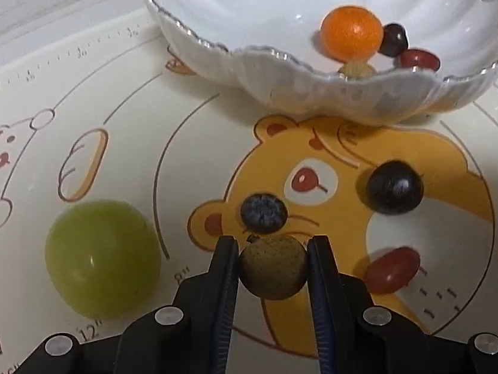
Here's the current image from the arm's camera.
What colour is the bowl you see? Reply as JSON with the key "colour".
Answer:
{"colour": "white"}
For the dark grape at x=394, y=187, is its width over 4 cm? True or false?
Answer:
False
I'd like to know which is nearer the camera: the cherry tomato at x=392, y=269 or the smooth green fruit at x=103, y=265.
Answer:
smooth green fruit
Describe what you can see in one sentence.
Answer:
My black gripper is at a round brown fruit on a mat with a cartoon bear, with several other fruits around it and a white scalloped bowl of small fruits behind.
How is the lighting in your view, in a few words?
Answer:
Somewhat dim and soft.
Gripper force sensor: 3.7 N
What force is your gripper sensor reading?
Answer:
My gripper force sensor reads 3.7 N.
